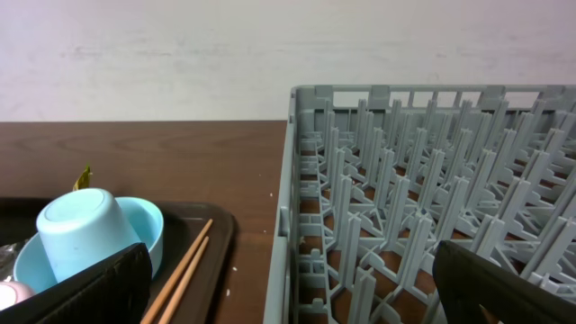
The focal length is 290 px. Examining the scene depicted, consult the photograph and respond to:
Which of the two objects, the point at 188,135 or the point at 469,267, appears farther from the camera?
the point at 188,135

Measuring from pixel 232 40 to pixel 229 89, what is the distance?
92 millimetres

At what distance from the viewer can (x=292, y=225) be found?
0.237m

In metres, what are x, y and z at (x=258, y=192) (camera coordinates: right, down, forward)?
(-0.037, 0.043, 0.406)

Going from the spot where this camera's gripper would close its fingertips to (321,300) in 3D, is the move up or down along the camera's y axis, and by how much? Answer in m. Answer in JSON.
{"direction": "down", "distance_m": 0.082}

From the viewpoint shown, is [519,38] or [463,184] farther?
[519,38]

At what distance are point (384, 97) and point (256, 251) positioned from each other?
33.1 centimetres

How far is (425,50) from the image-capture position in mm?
534

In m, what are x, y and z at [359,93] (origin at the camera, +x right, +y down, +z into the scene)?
(0.143, -0.131, 0.563)

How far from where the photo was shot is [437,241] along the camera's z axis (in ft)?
0.988

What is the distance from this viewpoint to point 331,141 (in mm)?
392

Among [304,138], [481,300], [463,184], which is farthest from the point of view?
[304,138]

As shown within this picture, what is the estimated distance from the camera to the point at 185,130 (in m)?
0.578

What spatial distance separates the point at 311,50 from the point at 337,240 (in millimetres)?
374

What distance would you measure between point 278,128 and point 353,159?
0.187 meters

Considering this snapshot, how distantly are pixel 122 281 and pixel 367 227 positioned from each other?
10.89 inches

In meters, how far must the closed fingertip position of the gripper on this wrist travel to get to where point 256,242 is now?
0.239

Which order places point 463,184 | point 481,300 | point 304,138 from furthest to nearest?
point 304,138, point 463,184, point 481,300

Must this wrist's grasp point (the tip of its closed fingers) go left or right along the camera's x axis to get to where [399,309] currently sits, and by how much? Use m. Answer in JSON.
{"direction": "right", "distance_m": 0.095}

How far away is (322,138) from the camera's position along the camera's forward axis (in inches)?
19.69

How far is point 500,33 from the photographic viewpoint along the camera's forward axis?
1.690ft

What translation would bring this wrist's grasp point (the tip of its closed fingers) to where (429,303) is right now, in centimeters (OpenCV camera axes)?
(12.1, 8.5, 14.8)

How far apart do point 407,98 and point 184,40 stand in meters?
0.418

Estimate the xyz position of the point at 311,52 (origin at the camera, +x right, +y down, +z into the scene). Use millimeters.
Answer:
(50, -202, 544)

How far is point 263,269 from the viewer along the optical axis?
29.4 cm

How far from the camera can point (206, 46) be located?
0.546 m

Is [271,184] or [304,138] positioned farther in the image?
[304,138]
